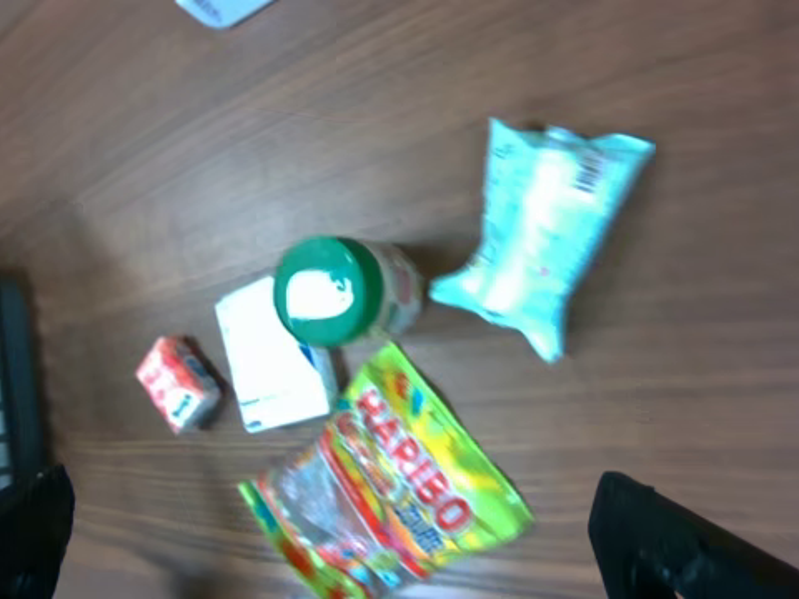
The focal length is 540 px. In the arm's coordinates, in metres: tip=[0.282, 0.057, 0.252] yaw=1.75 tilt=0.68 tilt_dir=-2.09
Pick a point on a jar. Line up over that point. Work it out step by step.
Jar: pixel (345, 282)
Where the gripper would land: (570, 354)
Gap right in the image ≈ -0.105 m
Gap up in the image ≈ 0.041 m
Image right, in the arm's axes = (cos(yaw), sin(yaw)) = (cos(1.75), sin(1.75)) = (-0.178, 0.984)
Image up, in the arm's axes = (-sin(yaw), cos(yaw)) = (-0.984, -0.178)
Move = gap right · image right + gap up · image up = -0.105 · (-0.178, 0.984) + 0.041 · (-0.984, -0.178) = (-0.022, -0.111) m
New position = tip + move = (0.282, 0.057) + (-0.022, -0.111) = (0.260, -0.054) m
Length of the move = √((-0.022)² + (-0.111)²) = 0.113 m
Already lined up (within 0.02 m)? 0.113 ≥ 0.02, so no
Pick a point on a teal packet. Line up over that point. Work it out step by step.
Teal packet: pixel (560, 175)
Where the gripper would land: (570, 354)
Gap right in the image ≈ 0.000 m
Gap up in the image ≈ 0.100 m
Image right, in the arm's axes = (cos(yaw), sin(yaw)) = (cos(1.75), sin(1.75)) = (-0.178, 0.984)
Image up, in the arm's axes = (-sin(yaw), cos(yaw)) = (-0.984, -0.178)
Move = gap right · image right + gap up · image up = 0.000 · (-0.178, 0.984) + 0.100 · (-0.984, -0.178) = (-0.098, -0.018) m
New position = tip + move = (0.282, 0.057) + (-0.098, -0.018) = (0.184, 0.039) m
Length of the move = √((-0.098)² + (-0.018)²) = 0.100 m
Already lined up (within 0.02 m)? 0.100 ≥ 0.02, so no
